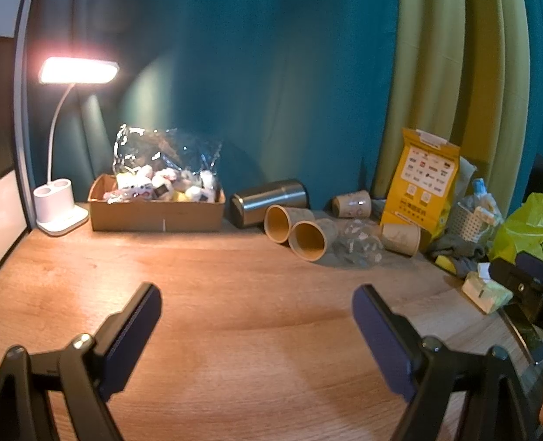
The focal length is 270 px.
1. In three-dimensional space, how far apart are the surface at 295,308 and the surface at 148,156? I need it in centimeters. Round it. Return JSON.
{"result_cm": 37}
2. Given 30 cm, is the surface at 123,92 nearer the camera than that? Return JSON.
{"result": false}
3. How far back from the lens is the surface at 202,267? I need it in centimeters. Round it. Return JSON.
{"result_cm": 40}
